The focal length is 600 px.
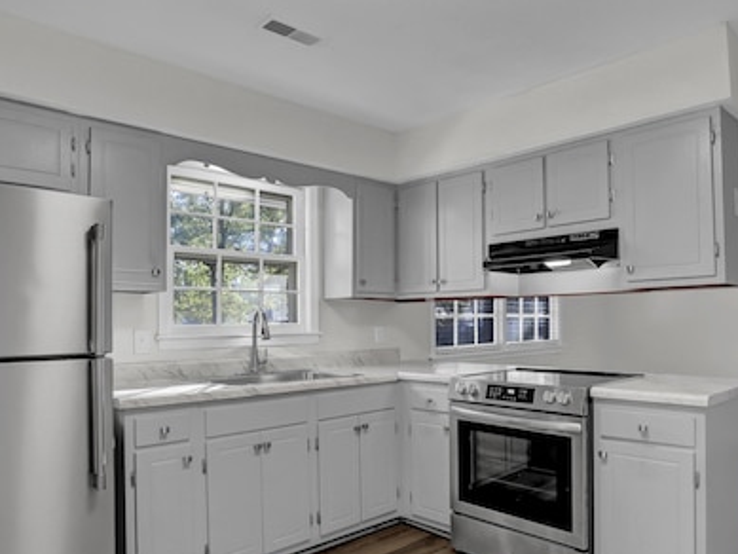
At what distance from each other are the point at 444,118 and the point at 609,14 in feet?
4.74

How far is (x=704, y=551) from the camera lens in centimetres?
227

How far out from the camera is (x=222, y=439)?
9.08 feet

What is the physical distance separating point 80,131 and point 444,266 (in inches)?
87.2

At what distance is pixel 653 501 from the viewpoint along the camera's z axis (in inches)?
95.3

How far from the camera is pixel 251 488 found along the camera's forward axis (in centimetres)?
285

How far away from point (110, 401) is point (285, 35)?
5.84ft

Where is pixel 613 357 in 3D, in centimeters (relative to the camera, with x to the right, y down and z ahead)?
(270, 89, 643)

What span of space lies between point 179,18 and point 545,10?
1578 millimetres

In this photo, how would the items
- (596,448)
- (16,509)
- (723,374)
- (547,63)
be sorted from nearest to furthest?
(16,509), (596,448), (547,63), (723,374)

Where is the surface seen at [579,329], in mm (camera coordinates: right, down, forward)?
(2364, 590, 6592)

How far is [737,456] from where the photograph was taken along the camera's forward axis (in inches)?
102

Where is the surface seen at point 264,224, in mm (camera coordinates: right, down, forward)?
(-655, -323, 3872)

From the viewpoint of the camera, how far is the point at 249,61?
3149 millimetres

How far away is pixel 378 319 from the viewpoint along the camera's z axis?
4372 mm

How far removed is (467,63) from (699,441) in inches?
82.8

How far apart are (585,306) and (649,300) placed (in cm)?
67

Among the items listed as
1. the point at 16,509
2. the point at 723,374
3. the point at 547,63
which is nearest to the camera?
the point at 16,509

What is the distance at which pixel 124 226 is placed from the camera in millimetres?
2973

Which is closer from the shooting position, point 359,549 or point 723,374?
point 359,549

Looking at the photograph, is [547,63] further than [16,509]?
Yes

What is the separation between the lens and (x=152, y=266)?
3.04m
